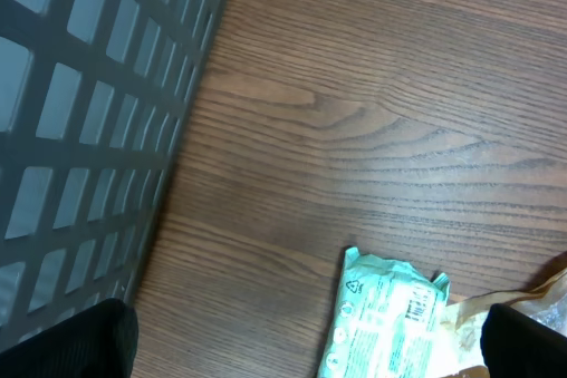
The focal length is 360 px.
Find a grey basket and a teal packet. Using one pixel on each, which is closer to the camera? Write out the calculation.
Grey basket: pixel (75, 64), depth: about 13.0 cm
Teal packet: pixel (390, 303), depth: about 25.7 cm
Compare the depths: 13.0 < 25.7
Closer: grey basket
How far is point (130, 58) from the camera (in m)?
0.167
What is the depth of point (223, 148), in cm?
28.7
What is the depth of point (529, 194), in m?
0.271
